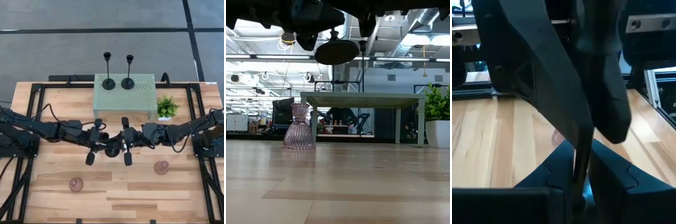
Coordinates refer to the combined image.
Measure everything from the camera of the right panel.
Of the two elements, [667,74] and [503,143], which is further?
[667,74]

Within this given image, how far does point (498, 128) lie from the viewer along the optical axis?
1.504 feet

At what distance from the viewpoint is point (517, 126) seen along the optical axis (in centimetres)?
46.6

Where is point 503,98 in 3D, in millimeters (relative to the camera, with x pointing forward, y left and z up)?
(573, 171, 40)

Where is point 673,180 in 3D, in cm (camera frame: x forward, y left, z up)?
(34.8, -19.1, -12.0)

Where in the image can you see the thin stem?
[580, 163]

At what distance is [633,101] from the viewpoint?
569mm

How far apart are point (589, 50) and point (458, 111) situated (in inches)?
20.29

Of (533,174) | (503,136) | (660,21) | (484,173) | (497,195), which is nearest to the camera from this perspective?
(497,195)

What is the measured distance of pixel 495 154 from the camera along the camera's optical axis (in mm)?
392

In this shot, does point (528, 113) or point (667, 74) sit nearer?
point (528, 113)

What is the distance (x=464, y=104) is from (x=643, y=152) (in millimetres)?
458

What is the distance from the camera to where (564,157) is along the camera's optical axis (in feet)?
0.265

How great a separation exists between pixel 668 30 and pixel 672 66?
0.077 ft

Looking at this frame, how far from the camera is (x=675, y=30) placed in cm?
11.9

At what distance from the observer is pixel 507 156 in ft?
1.278

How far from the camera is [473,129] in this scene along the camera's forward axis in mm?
455
